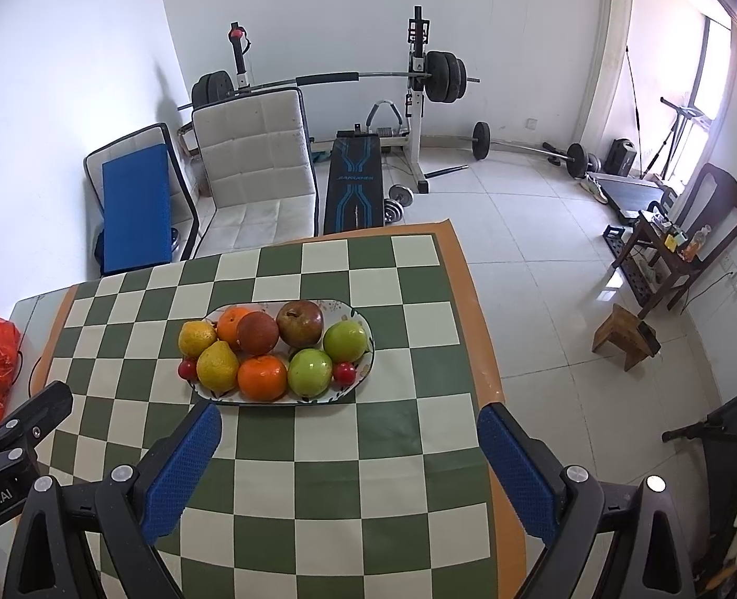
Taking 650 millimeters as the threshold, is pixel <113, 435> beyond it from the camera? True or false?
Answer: false
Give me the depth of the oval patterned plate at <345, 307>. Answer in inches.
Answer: about 17.8 inches
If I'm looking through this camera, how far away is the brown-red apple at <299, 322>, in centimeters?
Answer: about 39.7 centimeters
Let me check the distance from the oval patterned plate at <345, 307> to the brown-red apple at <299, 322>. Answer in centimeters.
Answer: about 8.0 centimeters
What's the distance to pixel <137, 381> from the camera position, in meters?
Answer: about 0.405 meters
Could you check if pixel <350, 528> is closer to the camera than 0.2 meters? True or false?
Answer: false
